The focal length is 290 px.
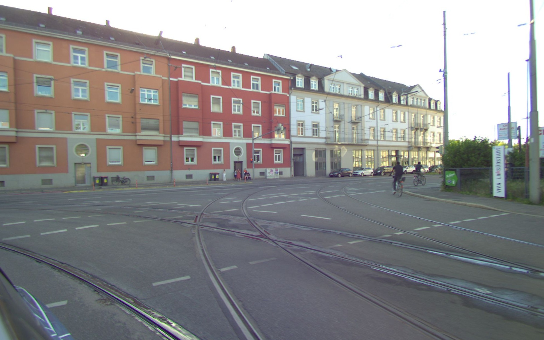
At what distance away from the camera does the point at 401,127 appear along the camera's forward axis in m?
59.0

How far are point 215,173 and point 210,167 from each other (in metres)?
1.03

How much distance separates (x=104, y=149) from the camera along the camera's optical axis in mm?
30710

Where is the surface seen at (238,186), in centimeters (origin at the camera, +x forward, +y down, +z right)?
(2237, 129, -263)

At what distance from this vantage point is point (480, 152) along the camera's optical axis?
1427cm

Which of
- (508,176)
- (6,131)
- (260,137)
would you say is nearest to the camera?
(508,176)

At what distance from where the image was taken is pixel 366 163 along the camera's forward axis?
53.1 metres

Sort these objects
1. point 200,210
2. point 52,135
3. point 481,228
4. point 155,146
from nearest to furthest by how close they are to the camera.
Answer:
point 481,228 < point 200,210 < point 52,135 < point 155,146

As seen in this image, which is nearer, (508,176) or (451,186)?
(508,176)

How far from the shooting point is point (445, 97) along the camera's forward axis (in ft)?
61.4

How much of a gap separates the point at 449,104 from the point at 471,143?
17.2 ft

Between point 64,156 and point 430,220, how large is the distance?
33.3m

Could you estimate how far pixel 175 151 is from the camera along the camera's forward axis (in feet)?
114

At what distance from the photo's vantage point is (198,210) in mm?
9823

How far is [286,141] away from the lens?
4281 cm

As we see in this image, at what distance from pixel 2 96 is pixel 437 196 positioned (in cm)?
3548

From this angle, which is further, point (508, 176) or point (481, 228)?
point (508, 176)

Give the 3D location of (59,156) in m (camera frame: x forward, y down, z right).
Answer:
(28.63, -1.33, -21.54)

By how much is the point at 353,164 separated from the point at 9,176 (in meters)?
46.8

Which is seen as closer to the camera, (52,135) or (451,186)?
(451,186)

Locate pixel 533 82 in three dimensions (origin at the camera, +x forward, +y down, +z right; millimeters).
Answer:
(10146, -2978, 9169)

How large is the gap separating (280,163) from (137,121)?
66.2 feet

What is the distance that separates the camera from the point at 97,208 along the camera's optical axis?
37.0 ft
